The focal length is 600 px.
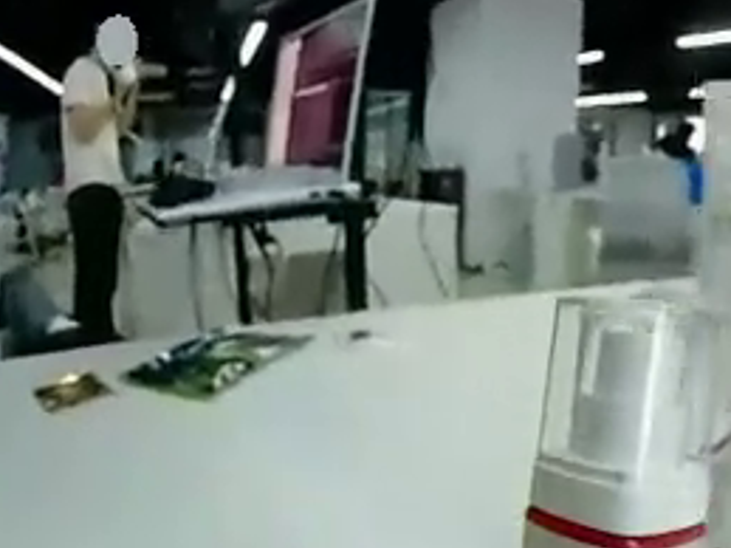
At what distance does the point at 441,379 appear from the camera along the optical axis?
17.51 inches

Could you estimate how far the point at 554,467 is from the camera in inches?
3.39

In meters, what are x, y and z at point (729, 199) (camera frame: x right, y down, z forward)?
(0.103, -0.023, 0.148)

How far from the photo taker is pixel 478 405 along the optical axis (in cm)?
39.2

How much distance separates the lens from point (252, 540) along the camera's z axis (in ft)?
0.83

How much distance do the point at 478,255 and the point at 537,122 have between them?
117.9 centimetres

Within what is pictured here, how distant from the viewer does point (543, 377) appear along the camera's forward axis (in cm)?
43.7

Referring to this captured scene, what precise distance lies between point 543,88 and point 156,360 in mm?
4630

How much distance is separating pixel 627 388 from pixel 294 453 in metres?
0.29

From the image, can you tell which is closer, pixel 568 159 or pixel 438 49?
pixel 568 159

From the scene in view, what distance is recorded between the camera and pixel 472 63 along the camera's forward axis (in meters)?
4.51

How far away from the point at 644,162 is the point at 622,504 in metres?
2.99

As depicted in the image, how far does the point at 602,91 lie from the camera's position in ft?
15.68

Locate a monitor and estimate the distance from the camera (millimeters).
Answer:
(314, 86), 836 millimeters

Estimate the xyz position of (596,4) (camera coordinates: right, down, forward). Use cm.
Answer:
(188.5, -247.2, 469.3)

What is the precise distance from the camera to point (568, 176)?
12.699ft

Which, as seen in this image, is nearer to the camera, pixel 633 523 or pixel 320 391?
pixel 633 523

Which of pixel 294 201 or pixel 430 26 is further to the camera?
pixel 430 26
